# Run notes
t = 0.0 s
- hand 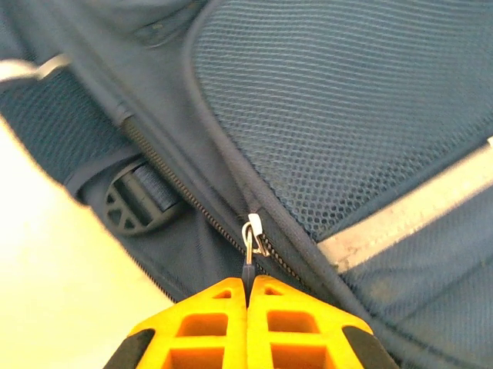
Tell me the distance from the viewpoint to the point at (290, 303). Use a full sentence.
The picture puts the point at (290, 303) at a depth of 7.3 centimeters.
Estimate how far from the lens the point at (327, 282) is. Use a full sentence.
Along the camera's viewing axis, the point at (327, 282) is 9.0 centimeters out.
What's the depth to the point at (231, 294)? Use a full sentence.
The point at (231, 294) appears at a camera distance of 8.0 centimeters.
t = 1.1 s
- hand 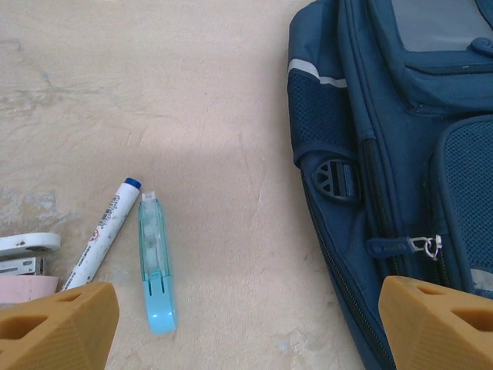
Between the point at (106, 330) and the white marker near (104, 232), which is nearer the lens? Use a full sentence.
Measured from the camera, the closer of the white marker near (104, 232) and the point at (106, 330) is the point at (106, 330).
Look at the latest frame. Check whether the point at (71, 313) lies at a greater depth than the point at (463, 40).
no
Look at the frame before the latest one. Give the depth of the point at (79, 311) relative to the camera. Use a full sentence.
The depth of the point at (79, 311) is 16.1 centimeters.
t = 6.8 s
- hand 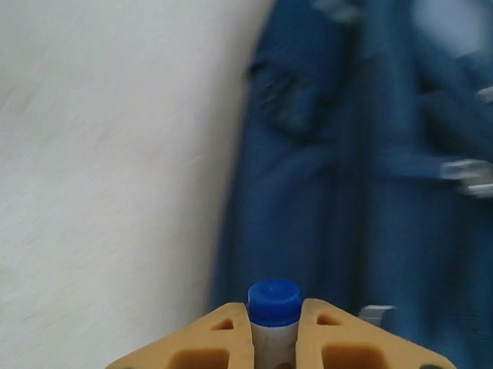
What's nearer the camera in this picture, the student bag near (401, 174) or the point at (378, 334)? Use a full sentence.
Measured from the camera, the closer of the student bag near (401, 174) and the point at (378, 334) is the point at (378, 334).
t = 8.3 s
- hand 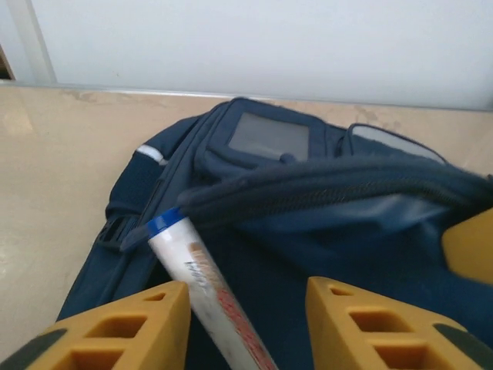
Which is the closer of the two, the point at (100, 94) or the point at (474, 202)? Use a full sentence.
For the point at (100, 94) versus the point at (474, 202), closer to the camera is the point at (474, 202).
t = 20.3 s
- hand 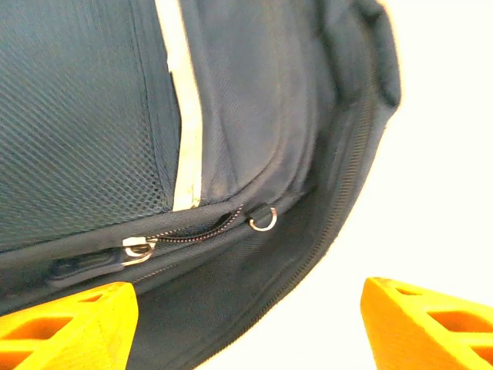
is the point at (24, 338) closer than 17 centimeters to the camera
yes
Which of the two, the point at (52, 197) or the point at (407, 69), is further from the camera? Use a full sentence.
Measured from the camera, the farther of the point at (52, 197) and the point at (407, 69) is the point at (407, 69).
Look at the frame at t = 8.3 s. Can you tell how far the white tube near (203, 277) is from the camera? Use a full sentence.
The distance from the camera to the white tube near (203, 277) comes out to 9.9 centimeters.
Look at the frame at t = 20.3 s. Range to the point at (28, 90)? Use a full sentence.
Relative to the camera, the point at (28, 90) sits at a depth of 9.7 centimeters.
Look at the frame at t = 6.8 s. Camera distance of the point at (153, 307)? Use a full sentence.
The point at (153, 307) is at a depth of 22.7 centimeters.
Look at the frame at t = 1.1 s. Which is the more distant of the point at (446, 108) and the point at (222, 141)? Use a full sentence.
Of the point at (446, 108) and the point at (222, 141), the more remote from the camera is the point at (222, 141).
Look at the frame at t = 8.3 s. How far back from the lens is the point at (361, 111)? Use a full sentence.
The z-distance from the camera to the point at (361, 111) is 51.5 centimeters.
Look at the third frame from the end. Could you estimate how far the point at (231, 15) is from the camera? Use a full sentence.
Measured from the camera, the point at (231, 15) is 28.1 centimeters away.
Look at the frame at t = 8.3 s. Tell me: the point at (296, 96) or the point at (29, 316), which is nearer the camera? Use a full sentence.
In the comparison between the point at (296, 96) and the point at (29, 316), the closer to the camera is the point at (29, 316).
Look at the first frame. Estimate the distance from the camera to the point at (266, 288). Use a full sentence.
Seen from the camera, the point at (266, 288) lies at a depth of 8.2 centimeters.
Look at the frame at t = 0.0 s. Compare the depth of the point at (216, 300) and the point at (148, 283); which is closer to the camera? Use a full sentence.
Comparing how far the point at (216, 300) and the point at (148, 283) are from the camera, the nearer is the point at (216, 300).
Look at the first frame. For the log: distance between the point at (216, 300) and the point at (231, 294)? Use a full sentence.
The direct distance between the point at (216, 300) and the point at (231, 294) works out to 0.6 centimeters.
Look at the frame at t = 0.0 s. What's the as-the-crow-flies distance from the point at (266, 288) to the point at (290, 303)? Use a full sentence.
Measured point to point, the point at (266, 288) and the point at (290, 303) are 1.0 centimeters apart.
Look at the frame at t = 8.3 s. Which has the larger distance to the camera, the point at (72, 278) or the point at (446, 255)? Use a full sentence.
In terms of distance to the camera, between the point at (72, 278) and the point at (446, 255) the larger belongs to the point at (72, 278).
